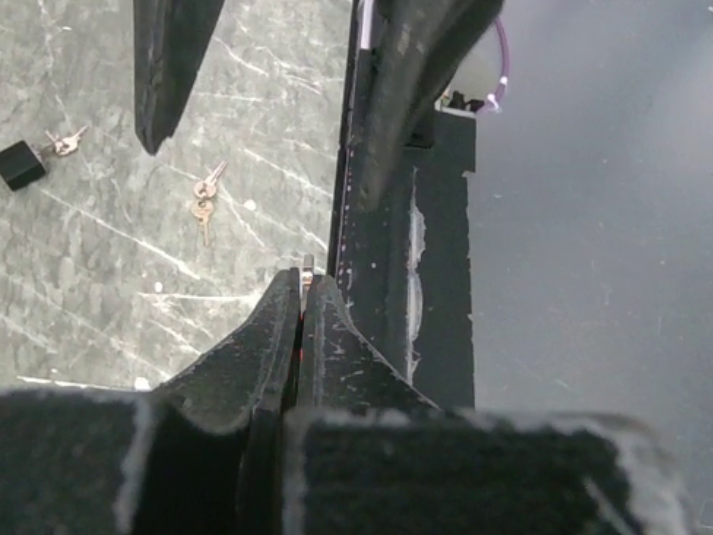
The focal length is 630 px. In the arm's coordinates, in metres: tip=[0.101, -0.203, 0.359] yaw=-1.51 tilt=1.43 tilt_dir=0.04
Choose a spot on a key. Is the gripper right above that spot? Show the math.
Key: at (202, 209)
Where the gripper would land: (248, 489)
Error right in the image ≈ -0.058 m
Error up in the image ≈ 0.222 m
Image right, in the arm's axes = (cos(yaw), sin(yaw)) = (cos(-1.51), sin(-1.51)) = (0.061, -0.998)
Image up, in the arm's axes = (-sin(yaw), cos(yaw)) = (0.998, 0.061)
Move = error right · image right + error up · image up = -0.058 · (0.061, -0.998) + 0.222 · (0.998, 0.061) = (0.218, 0.071) m
Goal = tip + move = (0.101, -0.203) + (0.218, 0.071) = (0.319, -0.132) m
Length of the move = √(0.218² + 0.071²) = 0.229 m
Lined up (within 0.02 m)? 0.229 ≥ 0.02, so no
